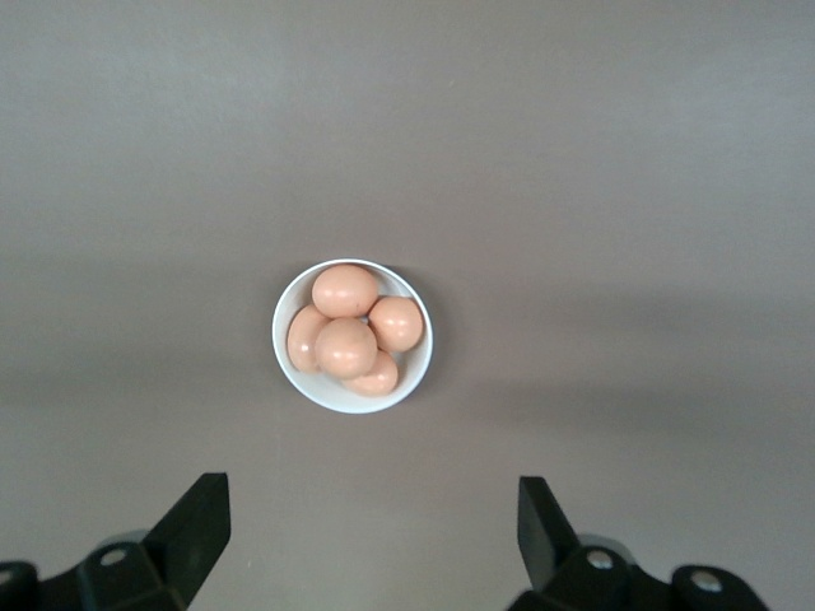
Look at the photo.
the brown egg near column 344, row 292 distance from fingertips: 7.9 in
